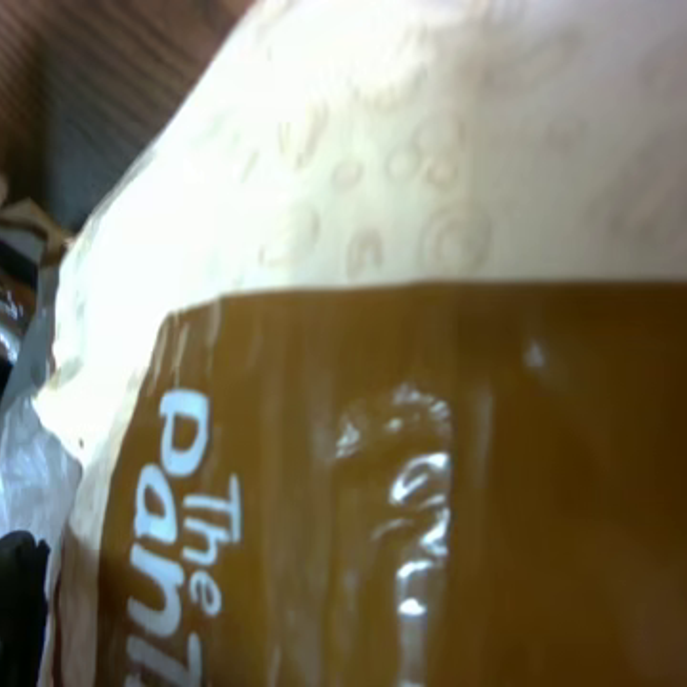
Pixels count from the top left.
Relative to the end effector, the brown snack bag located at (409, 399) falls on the right.
